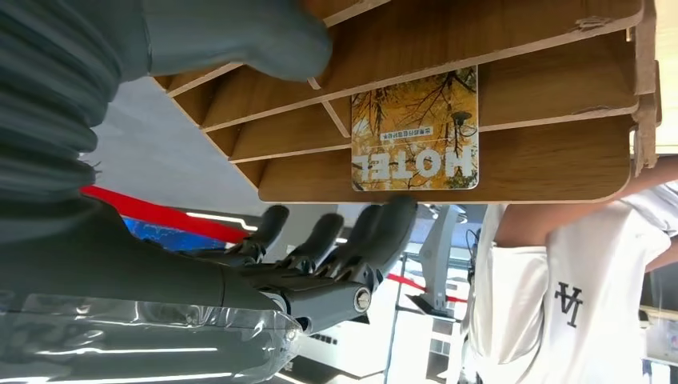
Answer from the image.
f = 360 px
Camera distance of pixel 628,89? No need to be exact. About 10 centimeters
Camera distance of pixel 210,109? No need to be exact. About 22 centimeters
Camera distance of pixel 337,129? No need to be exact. About 18 centimeters
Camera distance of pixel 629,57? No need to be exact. About 11 centimeters
